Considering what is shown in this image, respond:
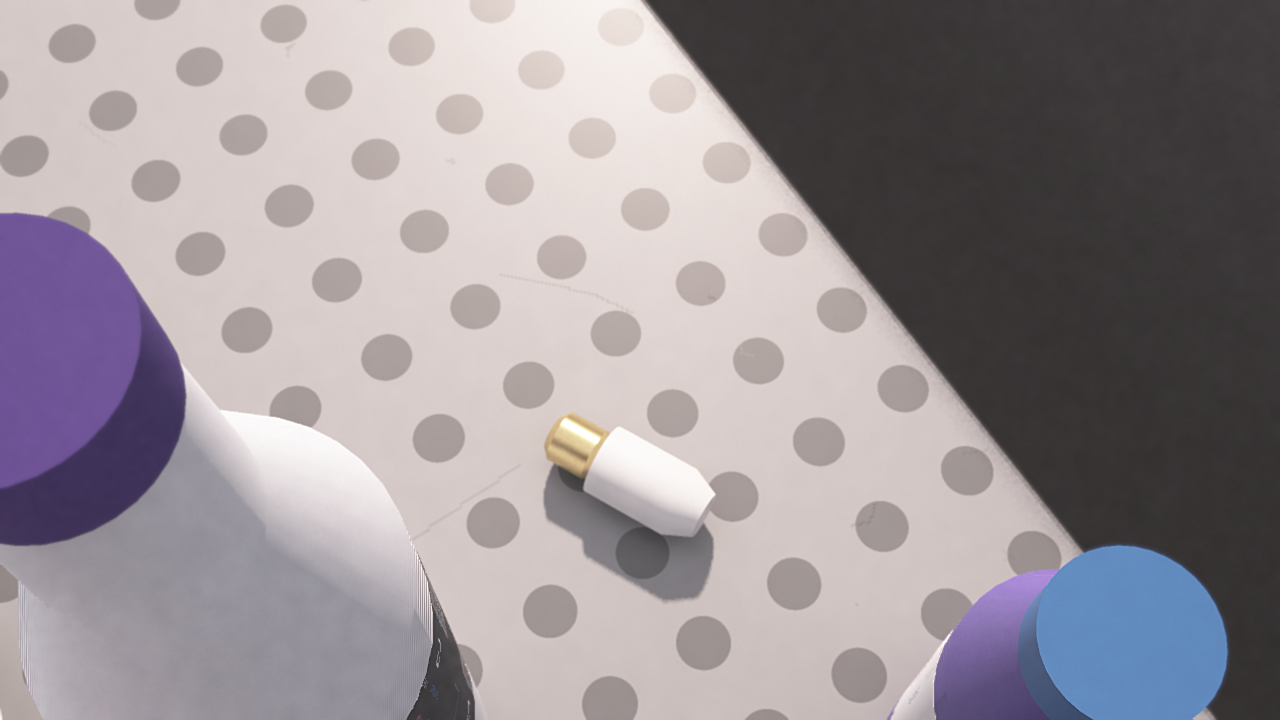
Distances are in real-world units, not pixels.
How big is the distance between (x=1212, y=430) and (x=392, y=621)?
36.3 cm

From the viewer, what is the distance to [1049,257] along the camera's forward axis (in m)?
0.550

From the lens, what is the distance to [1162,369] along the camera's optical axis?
0.523 m

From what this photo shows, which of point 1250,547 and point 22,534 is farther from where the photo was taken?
point 1250,547

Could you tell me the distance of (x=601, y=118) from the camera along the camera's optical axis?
0.434 meters

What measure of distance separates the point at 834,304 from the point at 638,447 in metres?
0.071

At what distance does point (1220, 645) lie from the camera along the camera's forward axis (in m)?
0.247

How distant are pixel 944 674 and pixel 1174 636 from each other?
50mm

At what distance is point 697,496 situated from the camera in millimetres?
373

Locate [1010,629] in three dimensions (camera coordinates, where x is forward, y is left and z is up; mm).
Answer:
(268, -63, -46)

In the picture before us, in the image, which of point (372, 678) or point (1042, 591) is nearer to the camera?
point (372, 678)

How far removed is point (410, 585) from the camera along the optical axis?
0.238m

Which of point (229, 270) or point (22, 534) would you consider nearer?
point (22, 534)

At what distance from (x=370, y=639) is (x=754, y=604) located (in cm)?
16.8

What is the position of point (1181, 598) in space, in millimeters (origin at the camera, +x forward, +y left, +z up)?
(250, -86, -38)

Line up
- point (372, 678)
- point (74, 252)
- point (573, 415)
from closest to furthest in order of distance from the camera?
point (74, 252)
point (372, 678)
point (573, 415)

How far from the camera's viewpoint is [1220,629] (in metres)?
0.248

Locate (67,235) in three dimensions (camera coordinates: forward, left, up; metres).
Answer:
(0.158, 0.058, 0.013)

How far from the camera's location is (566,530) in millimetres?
386

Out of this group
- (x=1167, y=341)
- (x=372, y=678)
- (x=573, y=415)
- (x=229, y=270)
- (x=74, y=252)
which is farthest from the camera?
(x=1167, y=341)

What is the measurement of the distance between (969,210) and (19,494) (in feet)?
1.564

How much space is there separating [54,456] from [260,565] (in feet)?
0.183

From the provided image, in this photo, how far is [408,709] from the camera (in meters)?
0.252
